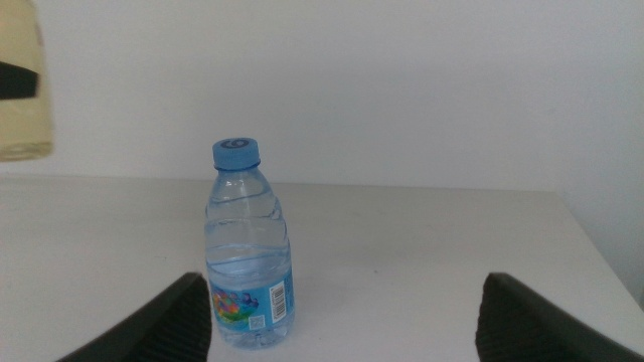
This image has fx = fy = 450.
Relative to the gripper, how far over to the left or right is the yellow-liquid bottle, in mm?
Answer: 249mm left
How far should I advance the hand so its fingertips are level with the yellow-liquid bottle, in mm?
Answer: about 268mm
